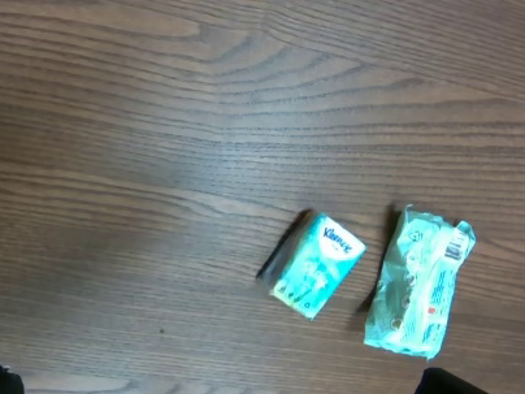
Estimate the teal packet at (430, 246)'s real width, not how big it looks in the image.
a. 34 mm b. 61 mm c. 20 mm d. 11 mm
b
How long do you think the teal packet at (430, 246) is?
a. 76 mm b. 115 mm c. 50 mm
b
